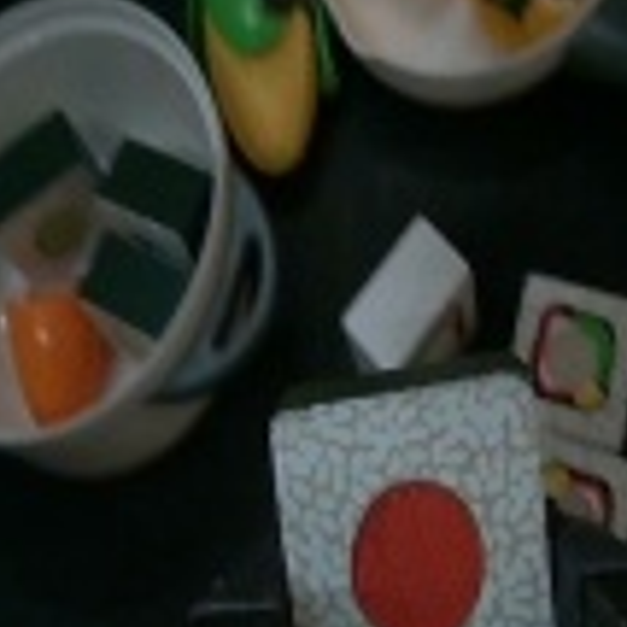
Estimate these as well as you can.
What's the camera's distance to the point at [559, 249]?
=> approx. 15 inches
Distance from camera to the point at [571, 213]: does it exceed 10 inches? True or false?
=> true
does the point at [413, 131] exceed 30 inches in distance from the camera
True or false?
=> false
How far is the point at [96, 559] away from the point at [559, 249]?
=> approx. 9 inches
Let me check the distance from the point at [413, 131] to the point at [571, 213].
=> approx. 3 inches
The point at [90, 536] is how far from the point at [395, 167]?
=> approx. 7 inches
